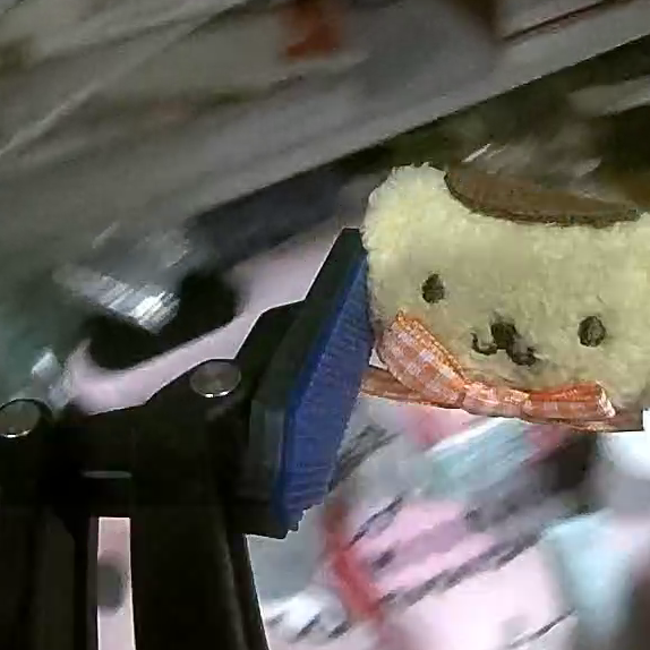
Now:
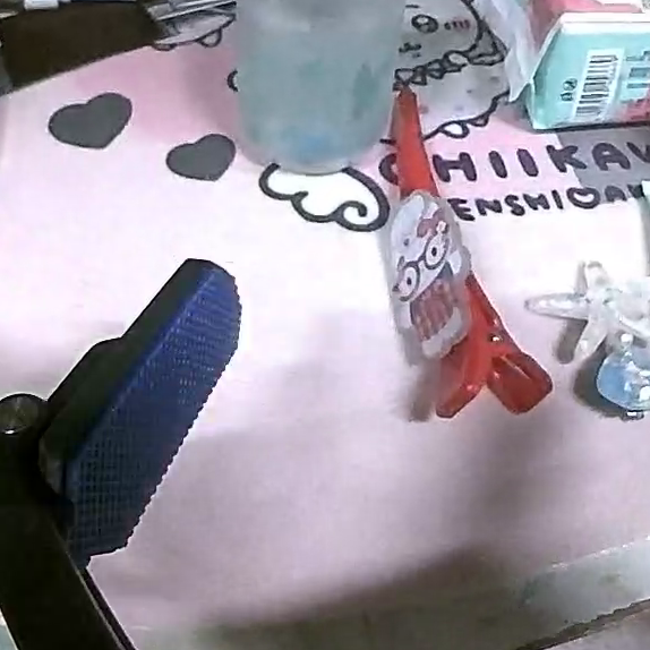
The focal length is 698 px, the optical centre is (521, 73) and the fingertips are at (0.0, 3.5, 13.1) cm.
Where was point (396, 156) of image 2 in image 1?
[337, 576]
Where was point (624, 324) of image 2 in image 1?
out of view
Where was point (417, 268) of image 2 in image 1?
out of view
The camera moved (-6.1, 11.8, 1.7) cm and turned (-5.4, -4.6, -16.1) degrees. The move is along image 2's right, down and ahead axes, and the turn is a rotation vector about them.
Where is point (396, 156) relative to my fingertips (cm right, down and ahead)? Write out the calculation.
Same point in image 1: (337, 576)
Lens distortion: too large to triangulate
Depth ≈ 21.1 cm
Right of the camera = (x - centre x) × depth / focal length = (396 - 521) × 21.1 / 698 = -3.8 cm
Down from the camera = (y - centre y) × depth / focal length = (156 - 73) × 21.1 / 698 = 2.5 cm
From the fingertips = (right, down, depth) - fingertips = (-3.8, 2.5, 21.1) - (0.0, 3.5, 13.1) = (-3.8, -1.0, 8.0) cm
Between the fingers? no
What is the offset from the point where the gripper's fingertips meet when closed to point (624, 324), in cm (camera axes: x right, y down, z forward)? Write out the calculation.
Same point in image 1: out of view, so can't triangulate
Depth ≈ 18.2 cm
Right of the camera ≈ 2.8 cm
Down from the camera ≈ 6.9 cm
From the fingertips = (right, down, depth) - fingertips = (2.8, 6.9, 18.2) - (0.0, 3.5, 13.1) = (2.8, 3.4, 5.1) cm
Between the fingers? no
